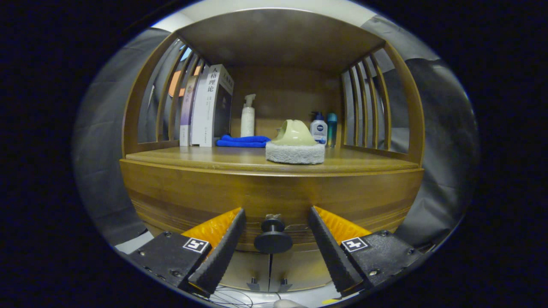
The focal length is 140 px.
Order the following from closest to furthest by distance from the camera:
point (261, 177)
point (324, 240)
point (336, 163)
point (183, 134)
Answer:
1. point (324, 240)
2. point (261, 177)
3. point (336, 163)
4. point (183, 134)

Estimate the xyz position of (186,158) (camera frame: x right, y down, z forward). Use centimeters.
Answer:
(-11.6, 0.3, 14.9)

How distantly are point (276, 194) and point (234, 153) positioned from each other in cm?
11.6

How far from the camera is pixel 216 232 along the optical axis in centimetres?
8.7

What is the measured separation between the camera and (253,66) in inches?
16.65

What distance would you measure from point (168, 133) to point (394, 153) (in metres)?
0.547

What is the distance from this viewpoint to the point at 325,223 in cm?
10.4

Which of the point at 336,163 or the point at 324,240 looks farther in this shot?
the point at 336,163

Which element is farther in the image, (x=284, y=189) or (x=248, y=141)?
(x=248, y=141)

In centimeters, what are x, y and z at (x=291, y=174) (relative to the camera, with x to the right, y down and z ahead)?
(1.4, 2.0, 13.4)

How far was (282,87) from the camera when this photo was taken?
447mm

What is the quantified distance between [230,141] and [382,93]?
414 mm

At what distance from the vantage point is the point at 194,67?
0.275 m

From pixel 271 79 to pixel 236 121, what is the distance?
22.3 centimetres

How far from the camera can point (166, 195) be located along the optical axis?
0.128 metres

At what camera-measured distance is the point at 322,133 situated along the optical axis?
0.446 metres

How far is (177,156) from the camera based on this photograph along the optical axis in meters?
0.160

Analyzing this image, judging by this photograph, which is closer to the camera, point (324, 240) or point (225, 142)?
point (324, 240)

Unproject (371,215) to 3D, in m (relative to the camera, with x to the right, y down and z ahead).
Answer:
(0.137, 0.098, 0.148)

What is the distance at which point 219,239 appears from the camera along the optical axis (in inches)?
3.10

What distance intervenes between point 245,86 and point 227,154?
37.5 cm

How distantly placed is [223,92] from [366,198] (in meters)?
0.432

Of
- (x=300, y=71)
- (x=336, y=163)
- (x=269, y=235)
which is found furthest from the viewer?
(x=300, y=71)
